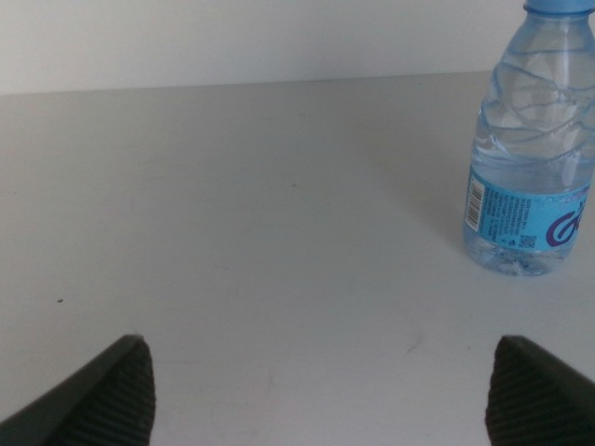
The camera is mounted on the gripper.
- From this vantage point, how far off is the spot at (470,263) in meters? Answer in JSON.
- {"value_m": 0.357}
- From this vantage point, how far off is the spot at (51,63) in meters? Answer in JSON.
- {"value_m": 0.613}
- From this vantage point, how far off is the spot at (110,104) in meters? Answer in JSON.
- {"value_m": 0.593}
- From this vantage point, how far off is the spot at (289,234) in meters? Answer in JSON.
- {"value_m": 0.391}
